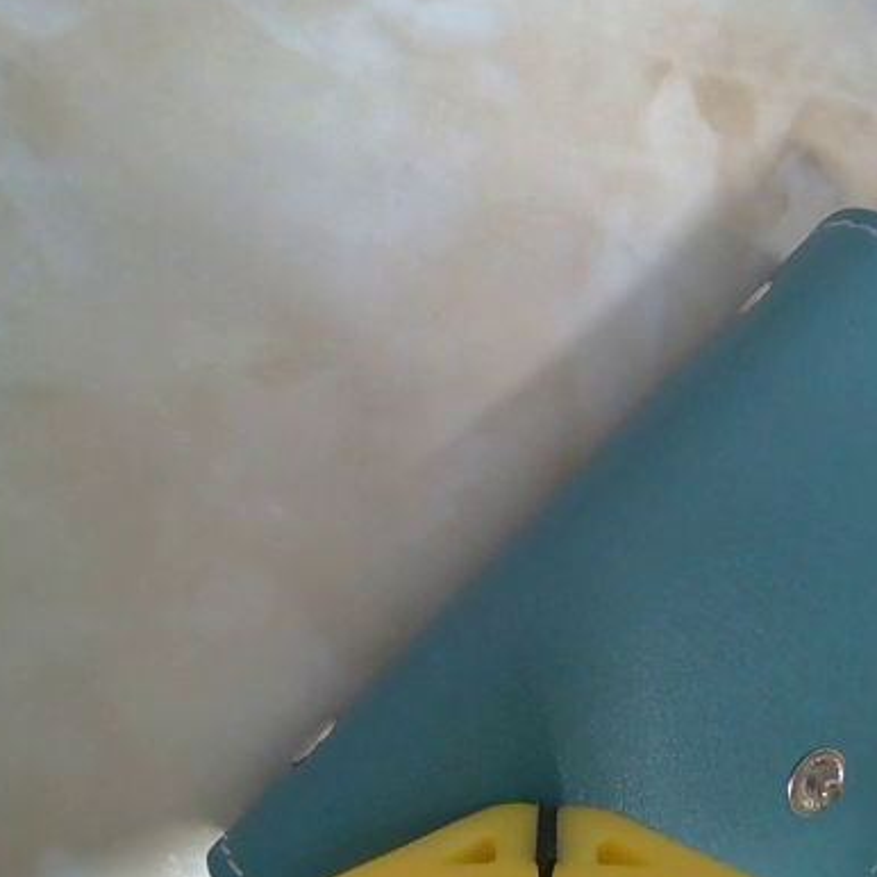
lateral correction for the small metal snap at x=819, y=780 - right: 33 mm
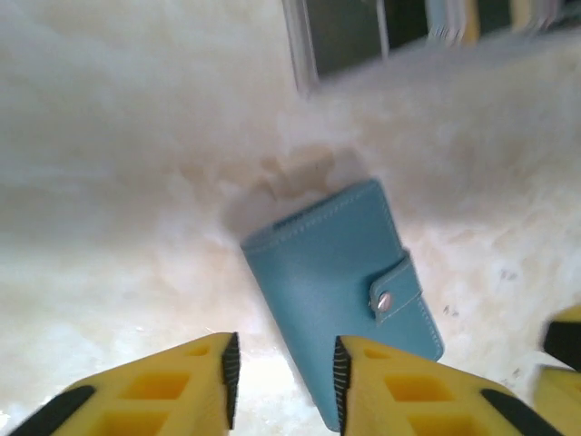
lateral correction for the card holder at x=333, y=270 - right: 20 mm
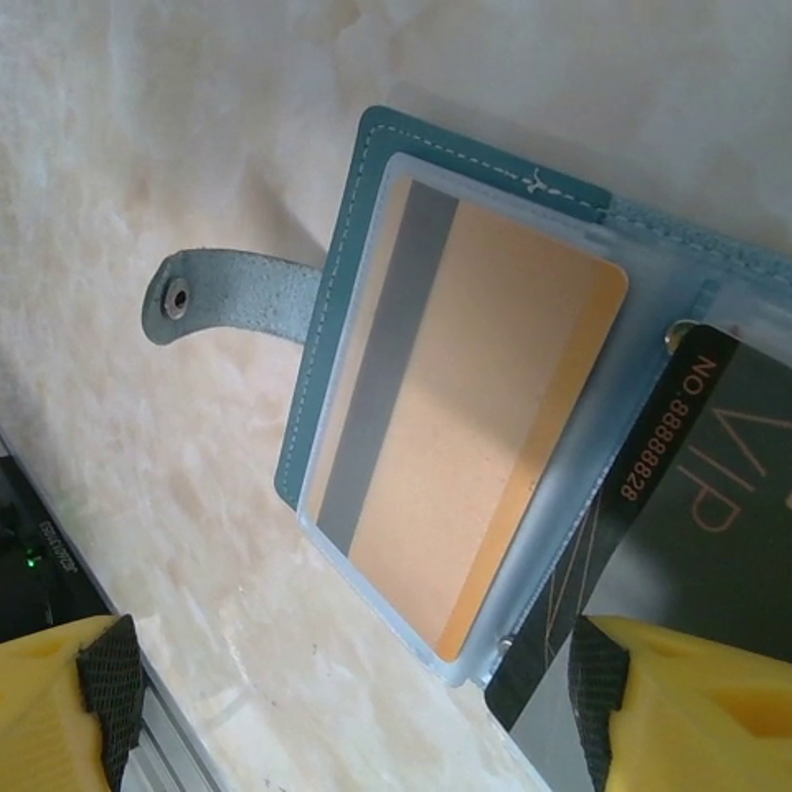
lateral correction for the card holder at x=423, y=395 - right: 14 mm
